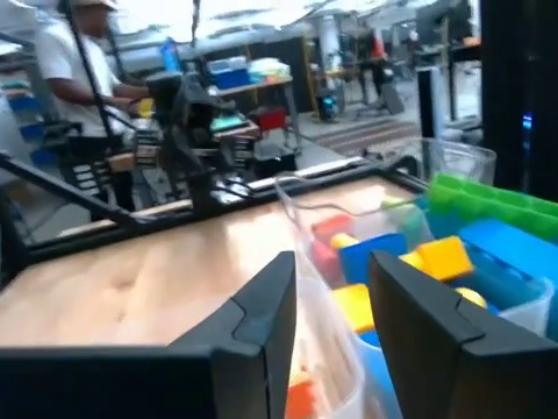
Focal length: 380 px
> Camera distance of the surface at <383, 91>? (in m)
5.124m
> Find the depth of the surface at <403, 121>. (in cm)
488.3cm
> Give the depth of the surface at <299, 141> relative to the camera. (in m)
4.717m
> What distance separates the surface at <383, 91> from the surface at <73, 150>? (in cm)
407.3cm
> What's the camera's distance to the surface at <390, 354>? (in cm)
8.8cm
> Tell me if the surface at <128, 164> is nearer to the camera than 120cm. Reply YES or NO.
NO
